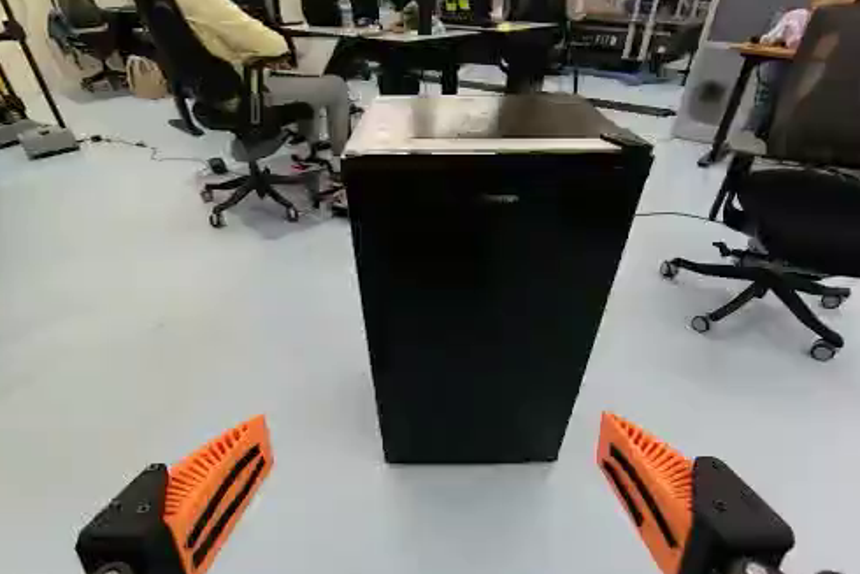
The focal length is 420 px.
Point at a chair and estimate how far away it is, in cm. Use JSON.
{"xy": [839, 106], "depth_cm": 129.7}
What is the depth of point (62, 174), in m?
3.096
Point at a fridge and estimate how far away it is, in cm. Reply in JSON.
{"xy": [494, 290], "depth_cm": 76.7}
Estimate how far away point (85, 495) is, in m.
1.054
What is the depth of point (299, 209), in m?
2.452
